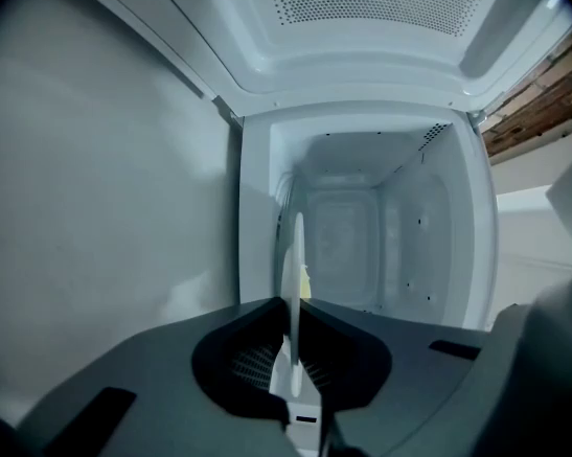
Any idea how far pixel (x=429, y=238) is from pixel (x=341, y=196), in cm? 20.6 cm.
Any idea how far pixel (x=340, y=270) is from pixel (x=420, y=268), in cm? 17.5 cm.
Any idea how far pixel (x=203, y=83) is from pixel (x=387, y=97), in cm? 14.0 cm.
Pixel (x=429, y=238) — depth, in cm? 17.6 cm.
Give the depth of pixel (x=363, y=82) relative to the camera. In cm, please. 7.8 cm.
